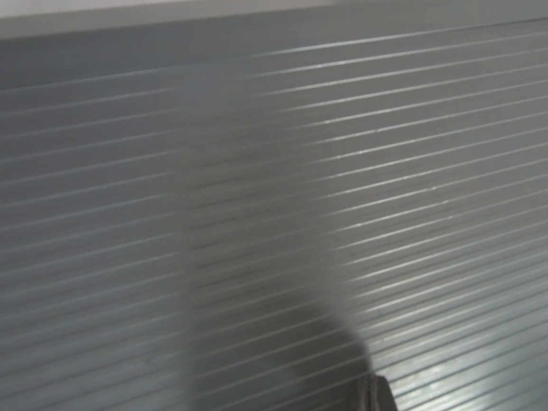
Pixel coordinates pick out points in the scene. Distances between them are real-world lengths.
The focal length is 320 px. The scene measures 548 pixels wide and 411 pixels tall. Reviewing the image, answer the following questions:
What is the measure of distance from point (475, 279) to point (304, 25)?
0.097m

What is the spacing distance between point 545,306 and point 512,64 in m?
0.082

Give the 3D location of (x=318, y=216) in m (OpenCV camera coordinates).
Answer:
(0.015, 0.003, 0.101)

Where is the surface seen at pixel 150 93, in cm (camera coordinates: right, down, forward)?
(-3.4, -3.1, 10.0)

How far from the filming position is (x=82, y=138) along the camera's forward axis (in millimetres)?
102

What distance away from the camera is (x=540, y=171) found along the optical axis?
0.090 meters

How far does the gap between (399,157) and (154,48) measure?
0.080 metres

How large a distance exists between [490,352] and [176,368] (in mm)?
102

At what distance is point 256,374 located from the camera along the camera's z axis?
4.04 inches

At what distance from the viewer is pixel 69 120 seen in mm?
101

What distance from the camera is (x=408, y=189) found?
10.1cm

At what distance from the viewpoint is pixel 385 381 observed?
85 mm

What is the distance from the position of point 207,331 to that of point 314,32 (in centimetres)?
9.2

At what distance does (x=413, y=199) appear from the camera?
3.95 inches

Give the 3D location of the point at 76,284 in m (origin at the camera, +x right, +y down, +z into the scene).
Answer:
(-0.053, 0.020, 0.102)

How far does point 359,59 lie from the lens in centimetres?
9.9

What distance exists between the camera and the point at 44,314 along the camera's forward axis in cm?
10.2

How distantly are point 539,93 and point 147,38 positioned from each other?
0.436ft
